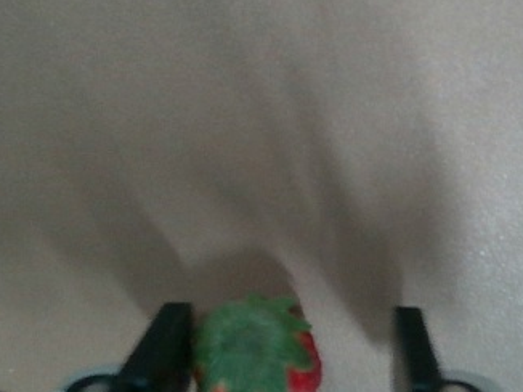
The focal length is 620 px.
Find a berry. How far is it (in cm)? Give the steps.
Pixel: (259, 368)
Opposite edges: (193, 368), (321, 368)
Size in the image = 321 - 193 = 128 px
Real size ≈ 3.0 cm
Distance from the camera = focal length * real size / size in the image = 620 * 3.0 / 128 = 14.5 cm
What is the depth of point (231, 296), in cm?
15.9
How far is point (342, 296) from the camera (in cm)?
15.8
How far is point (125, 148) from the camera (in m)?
0.154
